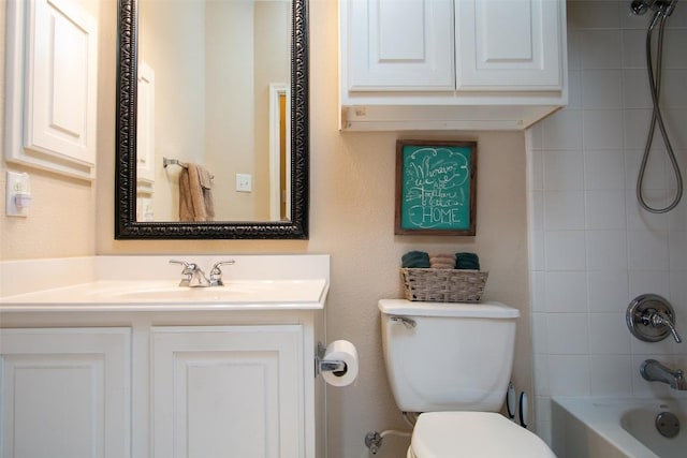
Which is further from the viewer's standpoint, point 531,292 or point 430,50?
point 531,292

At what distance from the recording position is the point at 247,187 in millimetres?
1324

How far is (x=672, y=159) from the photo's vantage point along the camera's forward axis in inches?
51.9

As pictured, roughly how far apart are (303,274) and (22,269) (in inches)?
31.5

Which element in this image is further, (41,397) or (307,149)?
(307,149)

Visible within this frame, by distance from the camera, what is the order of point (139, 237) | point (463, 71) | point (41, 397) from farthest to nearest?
point (139, 237)
point (463, 71)
point (41, 397)

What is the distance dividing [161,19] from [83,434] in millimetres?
1330

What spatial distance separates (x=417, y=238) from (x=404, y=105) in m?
0.49

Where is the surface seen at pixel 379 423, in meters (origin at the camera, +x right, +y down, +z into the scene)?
(0.13, 0.71, 1.34)

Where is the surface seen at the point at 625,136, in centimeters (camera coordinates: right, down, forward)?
(105, -34, 137)

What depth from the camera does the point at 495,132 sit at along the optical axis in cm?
138

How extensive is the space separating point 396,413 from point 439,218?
73cm

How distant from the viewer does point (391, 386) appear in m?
1.23

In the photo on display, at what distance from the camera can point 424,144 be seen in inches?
53.5

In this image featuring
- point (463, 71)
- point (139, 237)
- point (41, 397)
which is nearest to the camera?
point (41, 397)

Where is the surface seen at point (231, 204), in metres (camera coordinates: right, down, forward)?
(-0.40, -0.09, 1.32)

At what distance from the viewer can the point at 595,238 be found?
1363 millimetres

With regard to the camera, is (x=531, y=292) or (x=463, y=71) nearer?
(x=463, y=71)

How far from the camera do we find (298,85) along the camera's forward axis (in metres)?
1.32

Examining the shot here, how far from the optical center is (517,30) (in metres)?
1.10

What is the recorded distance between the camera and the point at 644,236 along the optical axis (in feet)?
4.48

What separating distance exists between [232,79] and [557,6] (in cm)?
107

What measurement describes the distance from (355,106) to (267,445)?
94 cm
